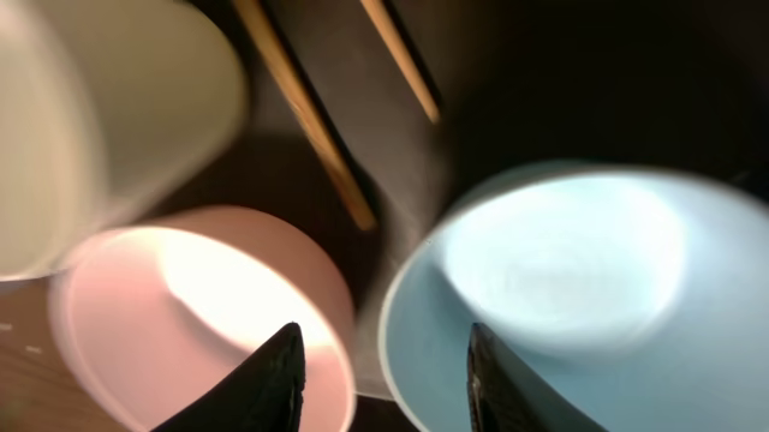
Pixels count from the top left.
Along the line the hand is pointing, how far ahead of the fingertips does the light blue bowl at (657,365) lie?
Around 0.039 m.
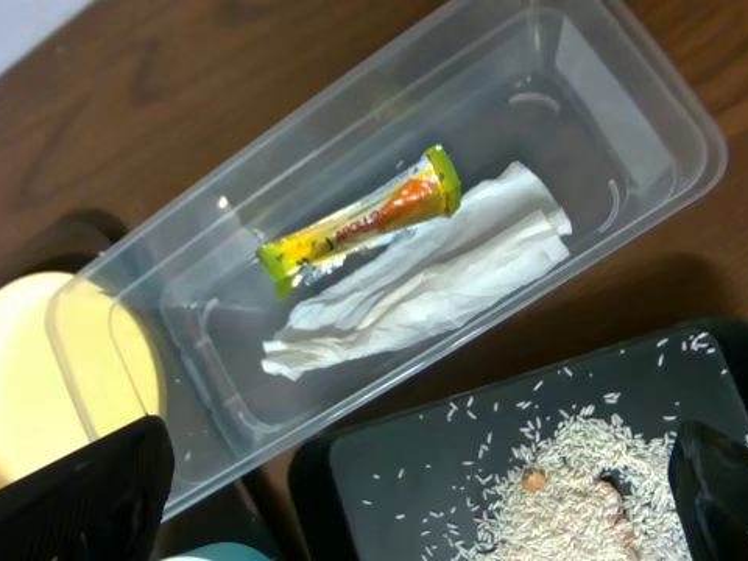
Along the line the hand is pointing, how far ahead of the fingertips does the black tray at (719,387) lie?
Around 0.162 m.
